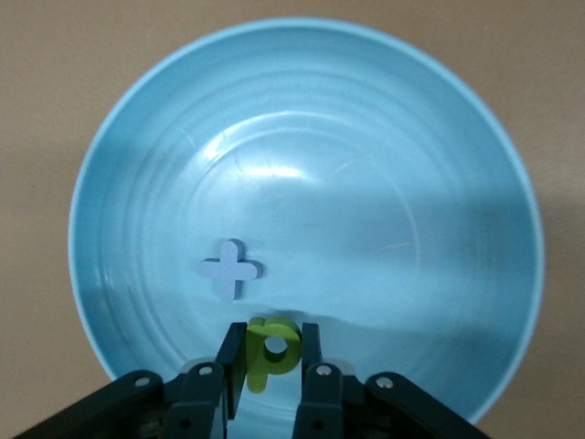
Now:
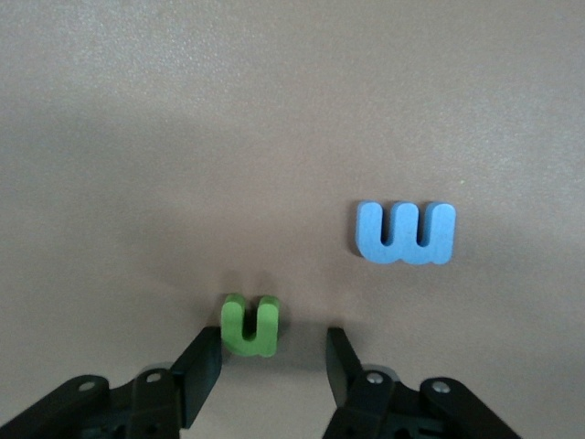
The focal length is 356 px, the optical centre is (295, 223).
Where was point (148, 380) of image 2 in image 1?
on the gripper
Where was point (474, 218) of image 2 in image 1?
out of view
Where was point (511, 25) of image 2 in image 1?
out of view
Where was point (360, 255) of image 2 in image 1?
out of view
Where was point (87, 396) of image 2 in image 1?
on the gripper
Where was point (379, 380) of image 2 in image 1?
on the gripper
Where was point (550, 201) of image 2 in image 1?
out of view
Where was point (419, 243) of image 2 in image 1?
out of view
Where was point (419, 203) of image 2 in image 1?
out of view
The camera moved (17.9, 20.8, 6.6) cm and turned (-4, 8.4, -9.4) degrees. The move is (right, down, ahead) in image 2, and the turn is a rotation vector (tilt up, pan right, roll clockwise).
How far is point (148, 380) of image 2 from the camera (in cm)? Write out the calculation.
In image 1: it moves with the camera, so can't triangulate
Estimated depth ≈ 11.2 cm
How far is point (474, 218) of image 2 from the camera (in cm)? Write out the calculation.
In image 1: out of view, so can't triangulate
Estimated depth ≈ 14.0 cm
